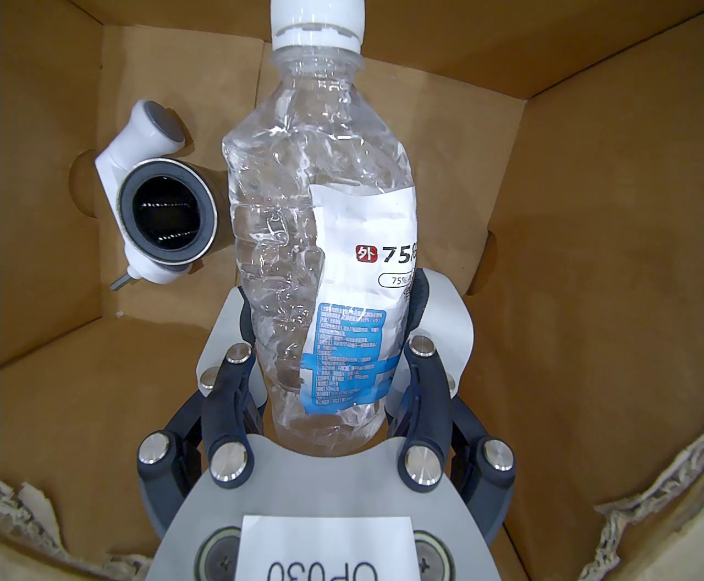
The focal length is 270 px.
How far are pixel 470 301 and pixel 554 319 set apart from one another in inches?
2.87

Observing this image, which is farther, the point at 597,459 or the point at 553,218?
the point at 553,218

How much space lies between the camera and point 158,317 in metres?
0.217

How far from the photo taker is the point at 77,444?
11.8 centimetres

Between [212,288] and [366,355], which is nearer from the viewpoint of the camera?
[366,355]

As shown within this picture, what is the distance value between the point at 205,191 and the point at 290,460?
11.8cm

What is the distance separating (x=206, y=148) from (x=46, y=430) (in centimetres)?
18.2

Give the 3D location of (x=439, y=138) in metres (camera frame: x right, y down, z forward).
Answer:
(0.073, -0.102, 0.171)

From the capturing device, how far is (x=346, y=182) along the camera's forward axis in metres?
0.083

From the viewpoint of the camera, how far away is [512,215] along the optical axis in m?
0.163

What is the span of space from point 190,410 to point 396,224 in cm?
8.7

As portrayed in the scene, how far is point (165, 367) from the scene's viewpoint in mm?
178

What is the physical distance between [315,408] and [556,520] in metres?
0.116

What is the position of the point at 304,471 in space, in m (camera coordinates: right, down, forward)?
(-0.006, 0.041, 0.059)

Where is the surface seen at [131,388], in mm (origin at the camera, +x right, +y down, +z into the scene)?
(-118, 59, 156)

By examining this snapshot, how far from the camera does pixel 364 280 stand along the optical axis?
0.089 metres

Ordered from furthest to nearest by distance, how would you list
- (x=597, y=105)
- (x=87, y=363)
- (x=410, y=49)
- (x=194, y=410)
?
(x=87, y=363) > (x=410, y=49) > (x=597, y=105) > (x=194, y=410)

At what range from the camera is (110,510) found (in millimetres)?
99

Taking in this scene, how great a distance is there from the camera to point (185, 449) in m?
0.074

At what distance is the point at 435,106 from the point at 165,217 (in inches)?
7.07

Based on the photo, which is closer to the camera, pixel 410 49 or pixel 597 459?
pixel 597 459

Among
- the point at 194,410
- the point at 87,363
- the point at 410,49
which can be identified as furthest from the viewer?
the point at 87,363

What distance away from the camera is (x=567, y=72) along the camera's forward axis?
0.121 metres
